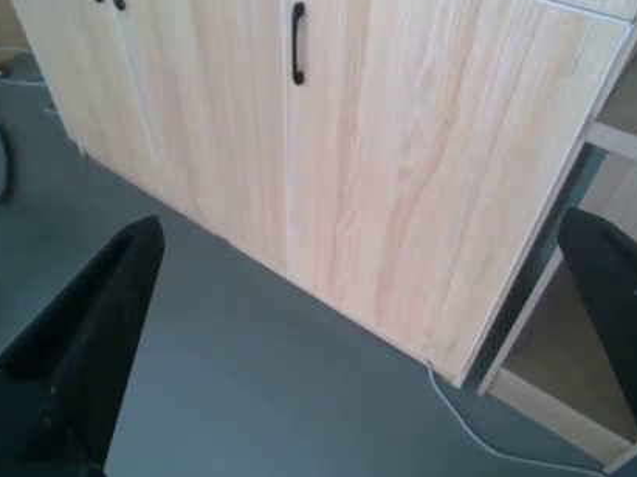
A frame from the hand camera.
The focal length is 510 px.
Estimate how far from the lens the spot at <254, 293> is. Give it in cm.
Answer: about 121 cm
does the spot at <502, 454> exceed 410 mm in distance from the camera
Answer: yes
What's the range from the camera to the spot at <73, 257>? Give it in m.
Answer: about 1.25 m
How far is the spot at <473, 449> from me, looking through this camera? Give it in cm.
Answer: about 101 cm
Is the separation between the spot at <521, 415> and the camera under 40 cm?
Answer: no
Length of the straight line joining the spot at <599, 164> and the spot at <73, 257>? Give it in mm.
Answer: about 1132 mm
